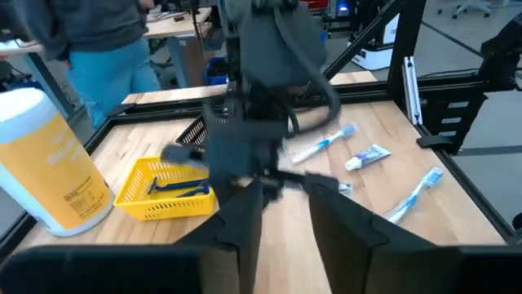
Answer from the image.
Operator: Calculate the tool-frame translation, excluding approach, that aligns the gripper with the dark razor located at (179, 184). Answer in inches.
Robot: To center the dark razor located at (179, 184) on the tool axis, the gripper moves 6 in to the left and 7 in down.
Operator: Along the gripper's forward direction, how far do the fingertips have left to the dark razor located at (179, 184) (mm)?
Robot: The dark razor located at (179, 184) is 329 mm ahead.
